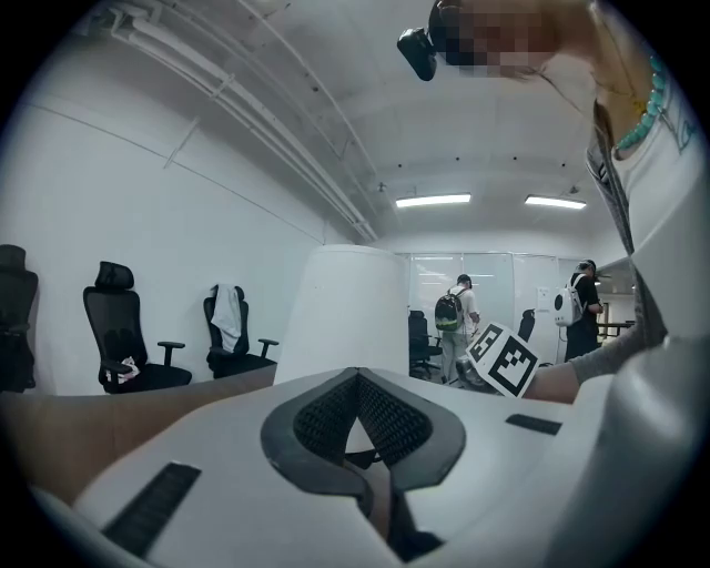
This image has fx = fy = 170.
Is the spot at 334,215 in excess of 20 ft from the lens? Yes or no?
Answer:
no
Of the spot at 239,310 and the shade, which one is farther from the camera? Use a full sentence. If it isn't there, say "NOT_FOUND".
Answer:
Comparing the spot at 239,310 and the shade, the more distant object is the spot at 239,310.
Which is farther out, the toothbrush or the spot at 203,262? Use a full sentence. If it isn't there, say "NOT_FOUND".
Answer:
NOT_FOUND
